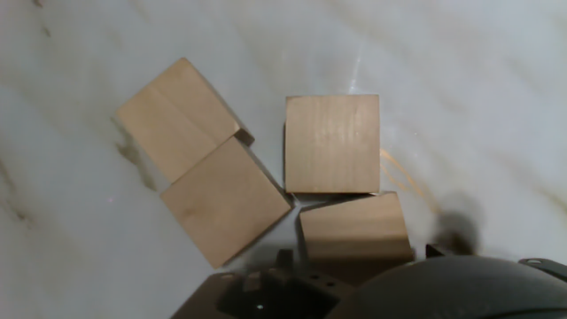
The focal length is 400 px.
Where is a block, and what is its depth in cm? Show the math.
Location: (331, 122)
Edges: (332, 96), (332, 192)
Span in pixels = 192 - 96 = 96 px
Actual span ≈ 4.9 cm
Depth = focal length * actual span / span in pixels = 400 * 4.9 / 96 = 20.4 cm
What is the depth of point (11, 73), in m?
0.268
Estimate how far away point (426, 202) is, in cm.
24.4
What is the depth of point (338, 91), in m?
0.254
